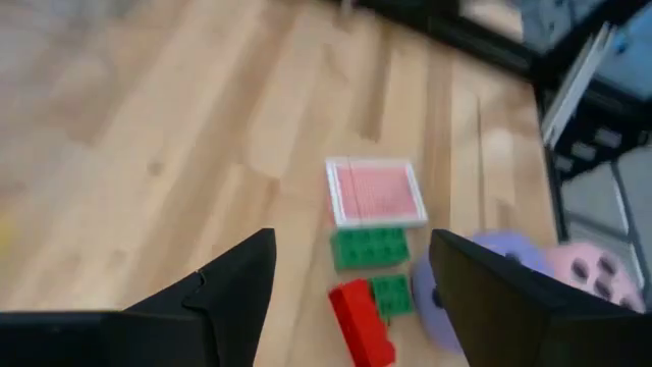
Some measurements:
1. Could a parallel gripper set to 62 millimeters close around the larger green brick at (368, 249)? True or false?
true
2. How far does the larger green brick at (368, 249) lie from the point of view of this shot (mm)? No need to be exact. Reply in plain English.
Its depth is about 275 millimeters.
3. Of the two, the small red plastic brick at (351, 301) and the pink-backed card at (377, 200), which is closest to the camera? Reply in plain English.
The small red plastic brick is nearer.
